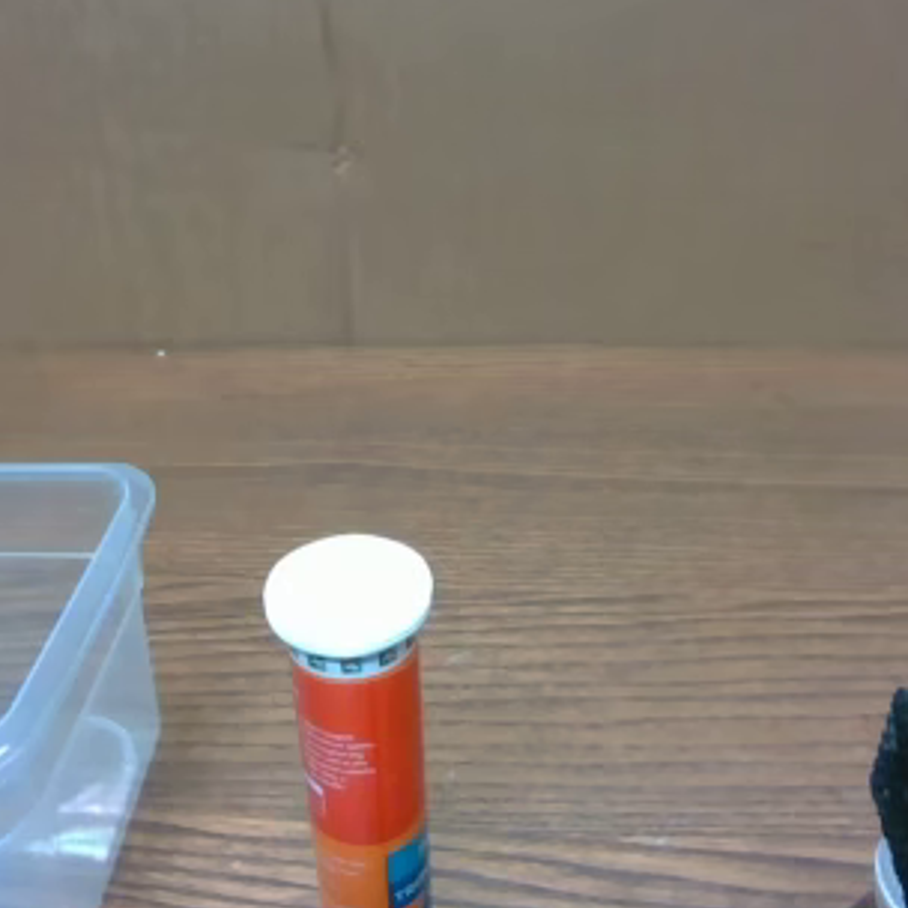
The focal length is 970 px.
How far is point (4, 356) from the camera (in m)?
0.656
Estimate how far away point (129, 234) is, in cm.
62.4
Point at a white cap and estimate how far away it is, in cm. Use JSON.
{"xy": [347, 586], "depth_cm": 19.9}
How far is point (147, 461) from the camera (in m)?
0.520
